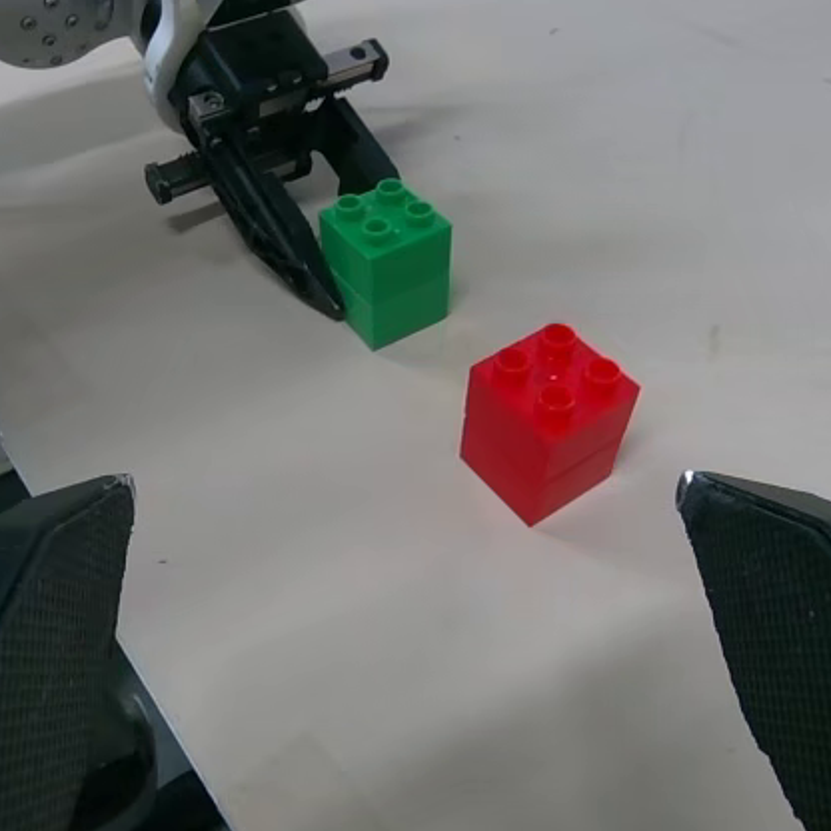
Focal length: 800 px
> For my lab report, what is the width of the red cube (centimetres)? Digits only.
4.7
